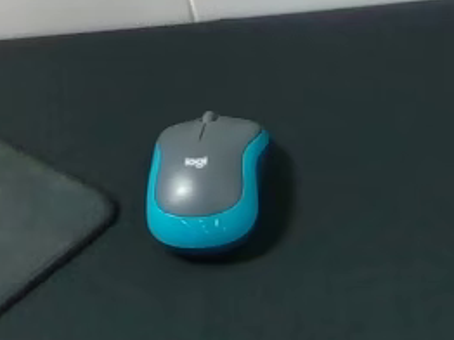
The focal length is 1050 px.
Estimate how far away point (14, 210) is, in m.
0.54
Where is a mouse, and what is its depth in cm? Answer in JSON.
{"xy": [207, 162], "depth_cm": 50.1}
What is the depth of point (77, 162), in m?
0.57
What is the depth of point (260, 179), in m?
0.51
